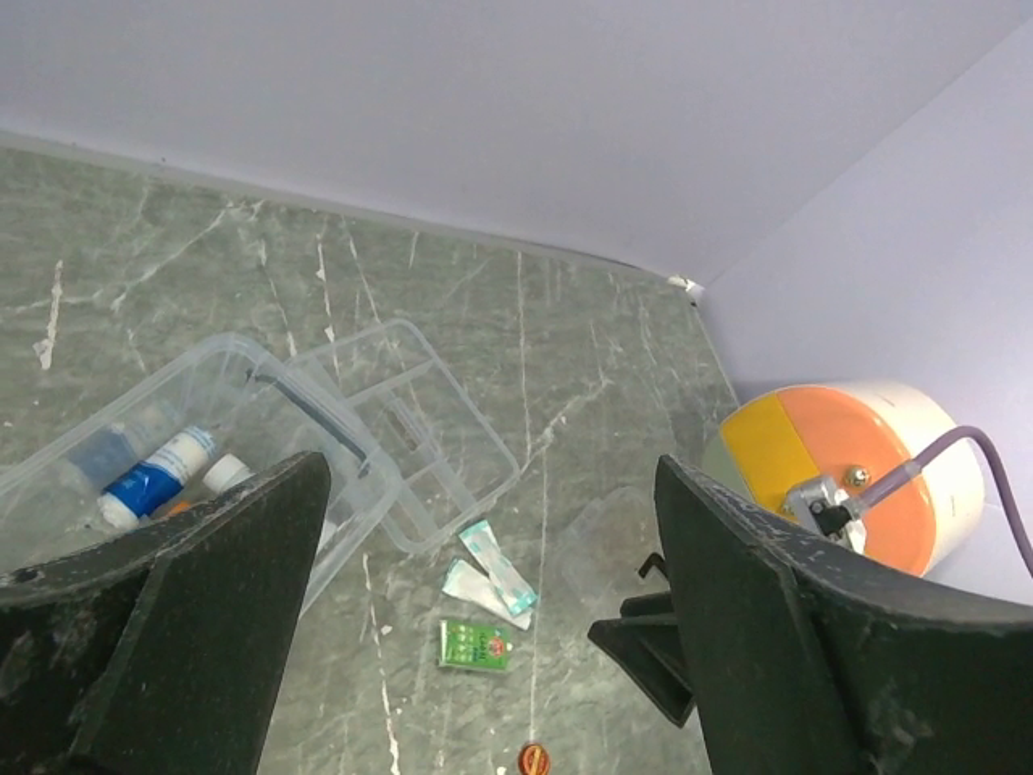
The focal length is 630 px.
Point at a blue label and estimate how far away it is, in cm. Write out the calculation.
Location: (149, 485)
Endpoints: (131, 470), (158, 508)
Size in the image = sqrt((158 - 131)^2 + (508 - 470)^2) = 47 px
True size: about 3.3 cm
Distance = focal length * true size / size in the image = 630 * 3.3 / 47 = 44.2 cm
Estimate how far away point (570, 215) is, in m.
0.849
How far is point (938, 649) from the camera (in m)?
0.056
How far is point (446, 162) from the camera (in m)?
0.719
